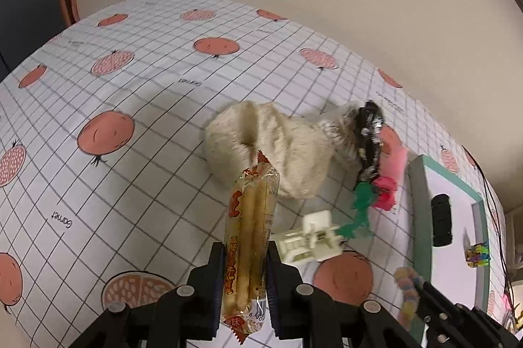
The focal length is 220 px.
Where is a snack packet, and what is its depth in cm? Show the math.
Pixel: (253, 198)
Edge pixels: (224, 244), (266, 249)
Span in pixels = √((266 − 224)² + (249 − 244)²) = 42 px
Physical span ≈ 2.1 cm
Distance from the camera = focal length × physical span ÷ span in pixels = 220 × 2.1 ÷ 42 = 11.0 cm
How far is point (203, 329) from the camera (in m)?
0.06
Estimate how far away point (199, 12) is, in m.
0.35
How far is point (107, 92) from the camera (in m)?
0.23
